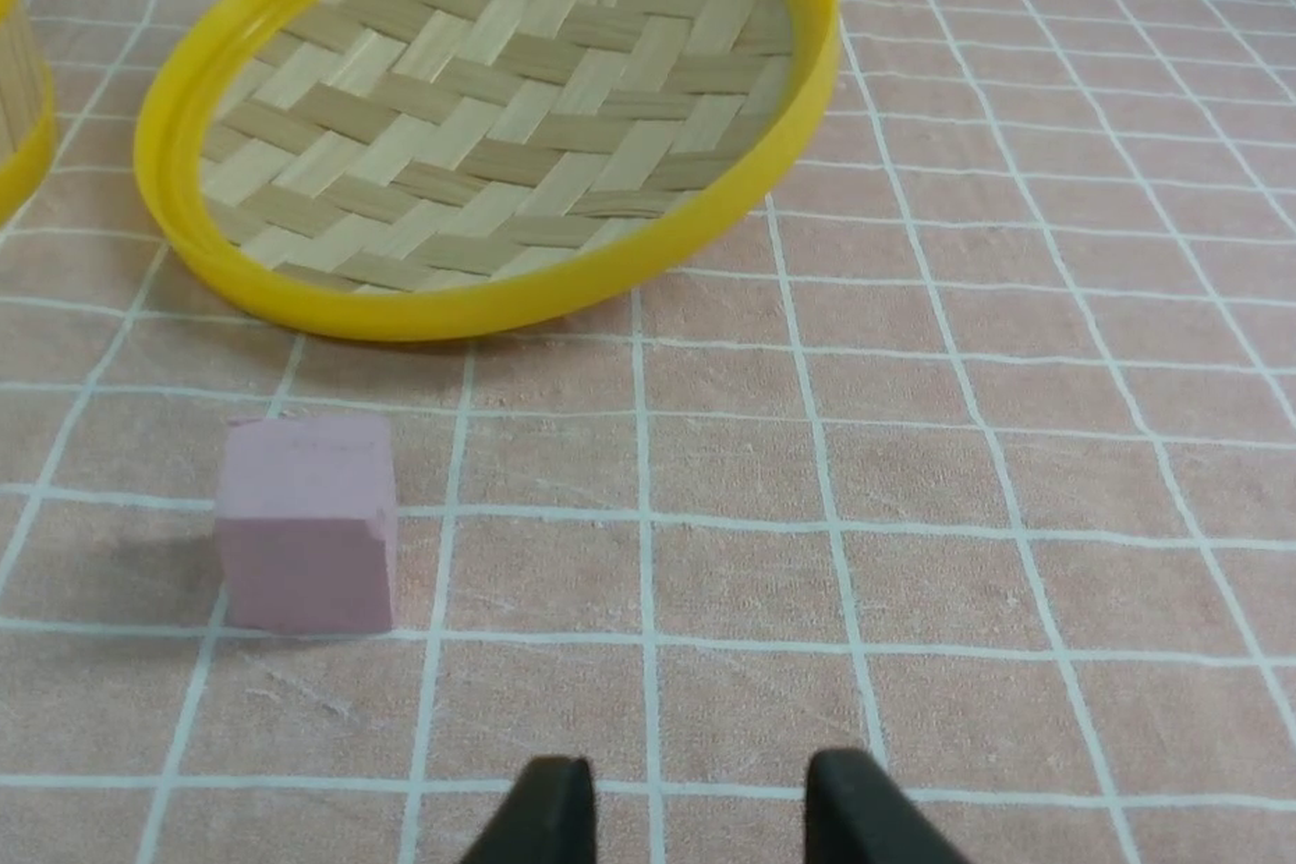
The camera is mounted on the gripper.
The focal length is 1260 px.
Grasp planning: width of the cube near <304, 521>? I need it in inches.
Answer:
About 1.4in across.
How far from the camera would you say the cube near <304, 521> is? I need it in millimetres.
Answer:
Looks like 254mm.
